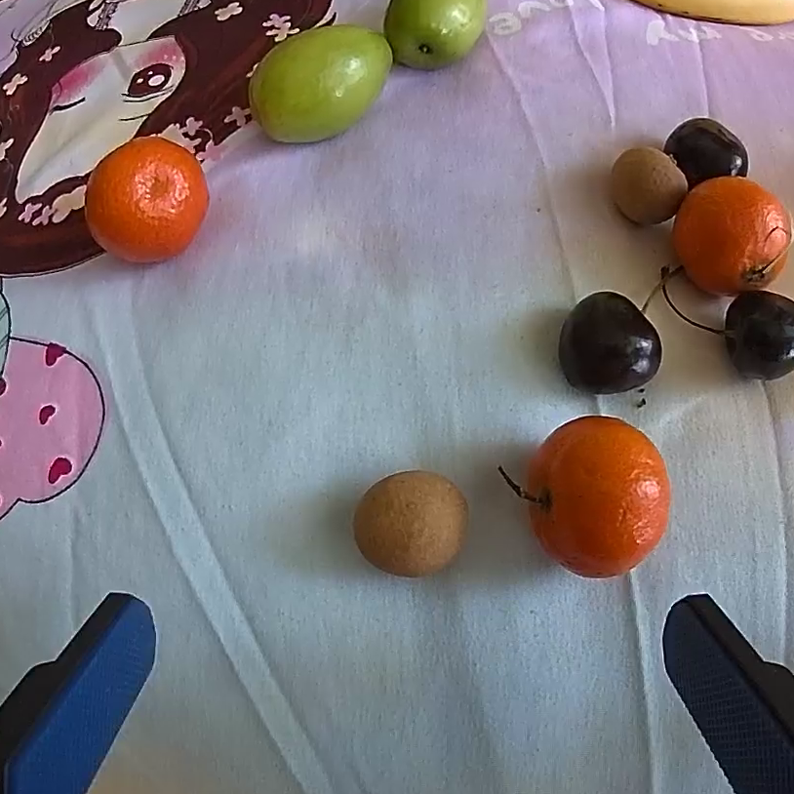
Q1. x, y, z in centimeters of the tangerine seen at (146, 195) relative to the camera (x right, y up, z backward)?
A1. (-7.8, 7.0, -15.8)

